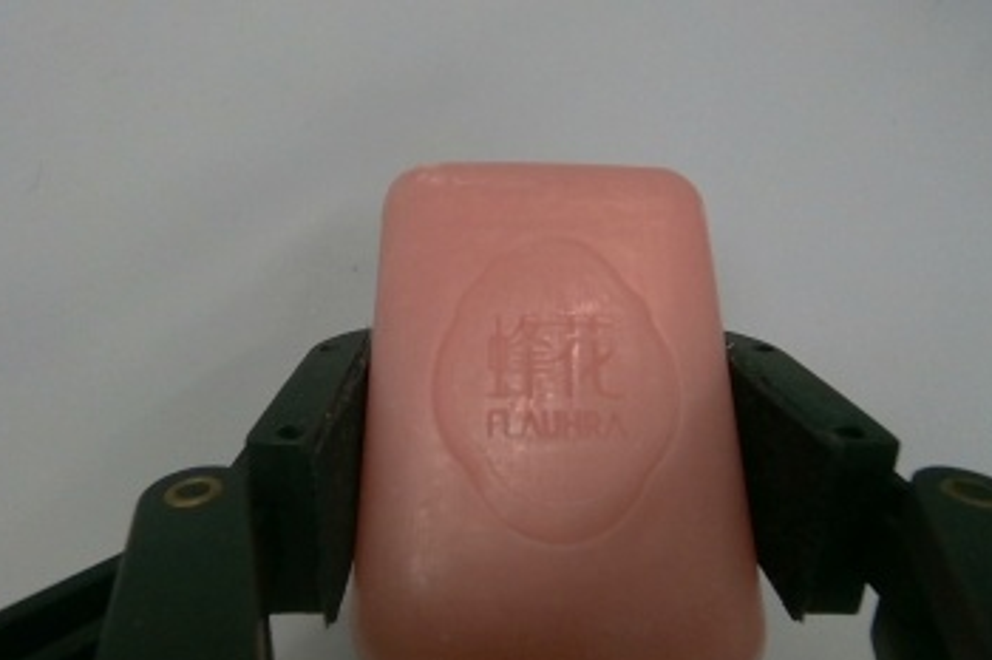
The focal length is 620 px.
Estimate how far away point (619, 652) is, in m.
0.066
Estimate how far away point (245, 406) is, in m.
0.126
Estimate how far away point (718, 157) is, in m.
0.154
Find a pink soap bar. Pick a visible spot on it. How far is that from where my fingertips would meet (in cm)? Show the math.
Where the fingertips would meet: pixel (526, 381), depth ≈ 11.4 cm
Pink soap bar: pixel (554, 545), depth ≈ 6.8 cm
Forward = object depth - fingertip depth = 6.8 - 11.4 = -4.6 cm
Right of the fingertips ≈ -0.1 cm
Down from the fingertips ≈ 1.5 cm
Straight-line distance = √(forward² + right² + down²) = √((-4.6)² + (-0.1)² + 1.5²) = 4.8 cm
